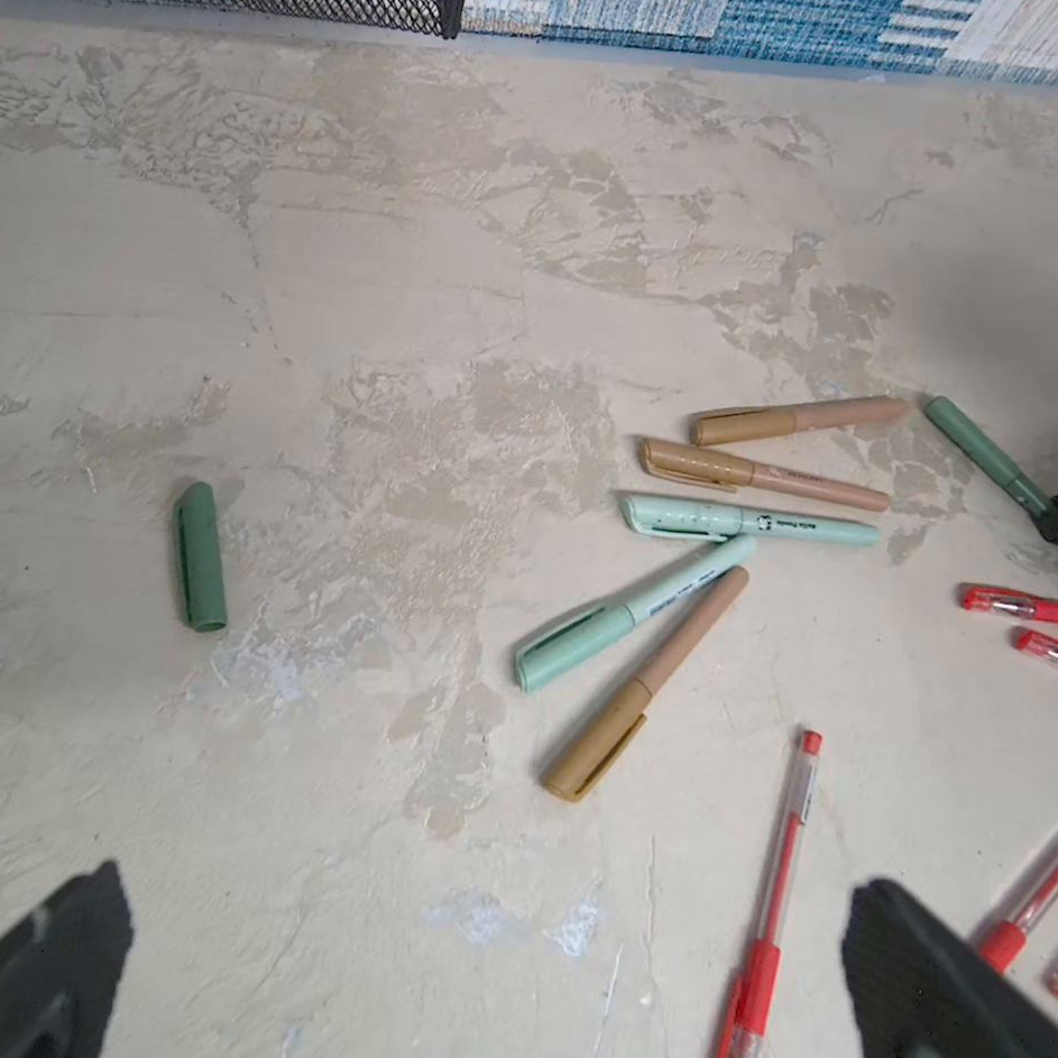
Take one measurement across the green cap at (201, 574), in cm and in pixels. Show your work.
Physical span ≈ 5.8 cm
Edges: (191, 485), (208, 632)
Span in the image = sqrt((208 - 191)^2 + (632 - 485)^2) = 148 px
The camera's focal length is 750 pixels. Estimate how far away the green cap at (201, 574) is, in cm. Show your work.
Depth = focal length * physical span / span in the image = 750 * 5.8 / 148 = 29.4 cm
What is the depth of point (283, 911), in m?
0.27
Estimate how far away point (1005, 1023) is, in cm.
6.7
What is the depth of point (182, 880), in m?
0.27
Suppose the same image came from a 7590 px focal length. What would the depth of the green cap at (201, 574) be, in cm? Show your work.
Depth = focal length * physical span / span in the image = 7590 * 5.8 / 148 = 297.4 cm
